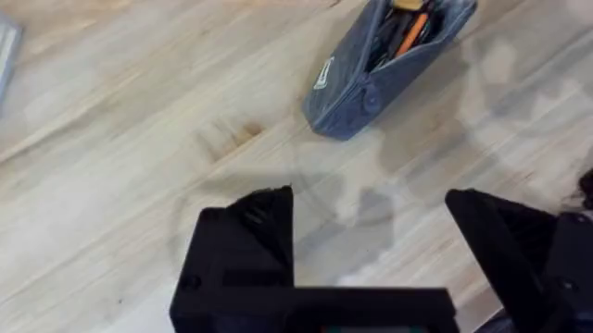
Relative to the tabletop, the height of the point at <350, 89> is 8.8 centimeters.
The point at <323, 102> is 5.3 centimeters above the tabletop.
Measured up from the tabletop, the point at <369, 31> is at 9.5 centimeters.
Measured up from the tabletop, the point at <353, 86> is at 8.9 centimeters.
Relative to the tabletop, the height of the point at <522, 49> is 0.0 centimeters.
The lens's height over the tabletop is 42.0 centimeters.
